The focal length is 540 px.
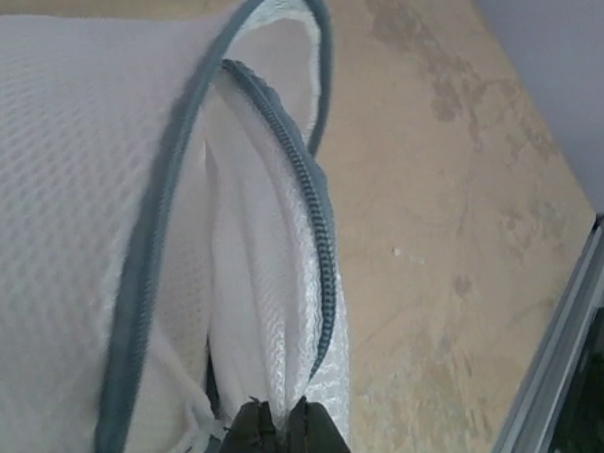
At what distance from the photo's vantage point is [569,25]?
0.642m

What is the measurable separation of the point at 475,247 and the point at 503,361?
91 millimetres

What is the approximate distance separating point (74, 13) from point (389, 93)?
0.812 ft

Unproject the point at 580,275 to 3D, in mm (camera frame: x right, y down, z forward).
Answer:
(283, 51, 554)

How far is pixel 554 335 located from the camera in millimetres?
470

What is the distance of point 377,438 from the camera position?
0.291 m

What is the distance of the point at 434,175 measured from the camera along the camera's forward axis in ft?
1.413

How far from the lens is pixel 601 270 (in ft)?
1.931

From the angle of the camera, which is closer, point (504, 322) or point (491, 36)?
point (504, 322)

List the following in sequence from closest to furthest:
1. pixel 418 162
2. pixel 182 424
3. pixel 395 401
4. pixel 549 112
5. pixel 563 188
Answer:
pixel 182 424 < pixel 395 401 < pixel 418 162 < pixel 563 188 < pixel 549 112

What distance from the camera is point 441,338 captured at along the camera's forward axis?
36.1 cm

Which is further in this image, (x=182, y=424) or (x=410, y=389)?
(x=410, y=389)

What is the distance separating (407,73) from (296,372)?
1.345ft

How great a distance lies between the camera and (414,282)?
14.29 inches

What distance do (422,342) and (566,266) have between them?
0.271 m

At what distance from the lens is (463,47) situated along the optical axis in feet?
1.833

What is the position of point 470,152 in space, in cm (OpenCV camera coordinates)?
(14.9, -6.5, 48.5)

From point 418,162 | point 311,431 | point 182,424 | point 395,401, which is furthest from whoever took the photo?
point 418,162

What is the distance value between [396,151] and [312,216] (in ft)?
1.024

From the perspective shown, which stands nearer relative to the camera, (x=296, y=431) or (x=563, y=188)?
(x=296, y=431)

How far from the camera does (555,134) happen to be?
2.307 ft

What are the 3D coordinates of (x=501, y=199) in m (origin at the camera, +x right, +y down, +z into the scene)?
(0.181, -0.025, 0.494)

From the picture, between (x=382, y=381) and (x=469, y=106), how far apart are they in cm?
31.3
